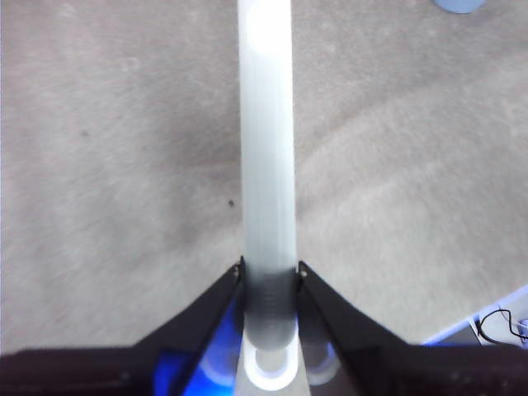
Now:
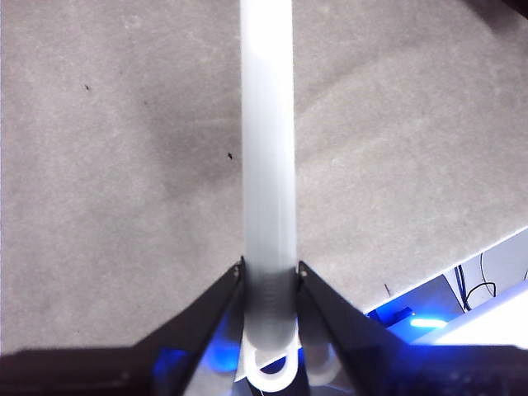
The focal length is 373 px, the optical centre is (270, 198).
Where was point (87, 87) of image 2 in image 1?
[83, 133]
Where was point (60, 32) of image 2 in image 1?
[57, 75]
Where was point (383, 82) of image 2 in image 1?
[391, 124]
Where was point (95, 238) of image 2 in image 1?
[89, 293]
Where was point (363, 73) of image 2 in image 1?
[370, 114]
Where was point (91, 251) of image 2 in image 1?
[85, 307]
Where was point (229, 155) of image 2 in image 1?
[230, 202]
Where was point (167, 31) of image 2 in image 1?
[167, 73]
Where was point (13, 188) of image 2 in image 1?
[6, 240]
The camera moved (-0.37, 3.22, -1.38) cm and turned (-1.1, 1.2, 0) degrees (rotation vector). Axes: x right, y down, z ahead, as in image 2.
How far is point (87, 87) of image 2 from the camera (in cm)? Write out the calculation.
Match in image 1: (83, 133)
Lens distortion: small
Corrected for the turn = (83, 133) rotated by (1.1, -1.2, 0) degrees = (72, 125)
Shift in y = 125 − 87 = 38 px
Pixels from centre = 125 − 198 = -73 px
Depth = (focal length × move down − pixels from centre × move ahead) / shift = (373 × 3.22 − (-73) × (-1.38)) / 38 = (1201.06 − 100.74) / 38 = 1100.32 / 38 = 29.0 cm
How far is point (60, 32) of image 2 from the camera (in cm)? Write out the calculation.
Match in image 1: (57, 75)
Lens distortion: small
Corrected for the turn = (57, 75) rotated by (1.1, -1.2, 0) degrees = (45, 65)
Shift in y = 65 − 32 = 33 px
Pixels from centre = 65 − 198 = -133 px
Depth = (focal length × move down − pixels from centre × move ahead) / shift = (373 × 3.22 − (-133) × (-1.38)) / 33 = (1201.06 − 183.54) / 33 = 1017.52 / 33 = 30.8 cm
